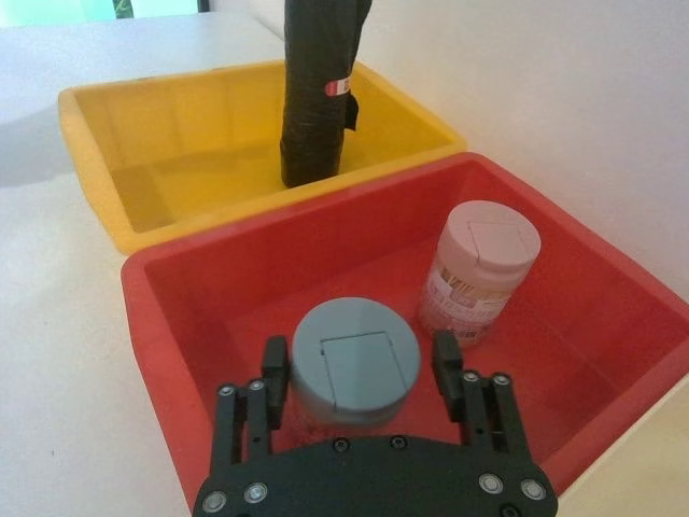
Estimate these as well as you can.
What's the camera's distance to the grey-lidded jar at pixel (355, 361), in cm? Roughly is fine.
16 centimetres
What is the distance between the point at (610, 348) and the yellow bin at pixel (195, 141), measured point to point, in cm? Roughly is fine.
33 centimetres
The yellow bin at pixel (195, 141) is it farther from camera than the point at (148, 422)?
yes
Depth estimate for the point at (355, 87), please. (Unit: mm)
366 millimetres
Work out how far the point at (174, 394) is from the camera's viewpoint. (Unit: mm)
154 millimetres
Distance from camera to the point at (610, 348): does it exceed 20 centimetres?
yes
